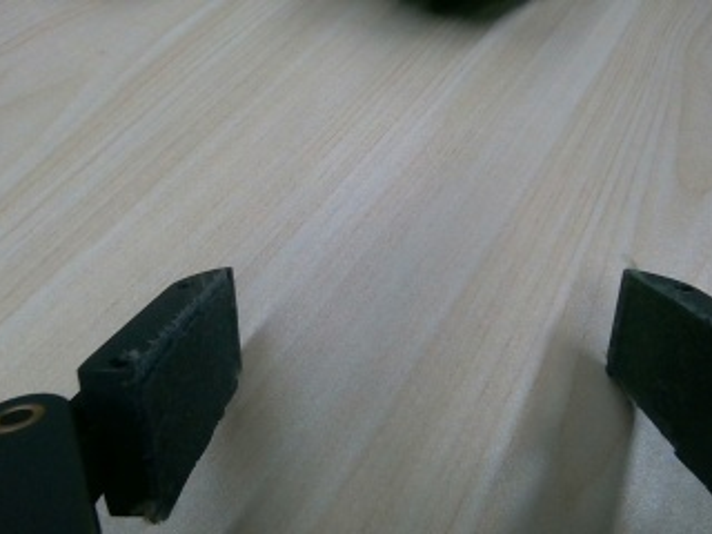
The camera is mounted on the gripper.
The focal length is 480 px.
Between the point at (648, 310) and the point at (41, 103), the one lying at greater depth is the point at (41, 103).
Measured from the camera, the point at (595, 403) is 9.8 centimetres away.
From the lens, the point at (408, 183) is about 12.7 centimetres away.
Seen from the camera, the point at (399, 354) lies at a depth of 10.5 centimetres.
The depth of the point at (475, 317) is 10.9 centimetres.
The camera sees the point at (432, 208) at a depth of 12.3 centimetres.
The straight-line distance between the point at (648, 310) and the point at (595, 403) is 3.0 centimetres.
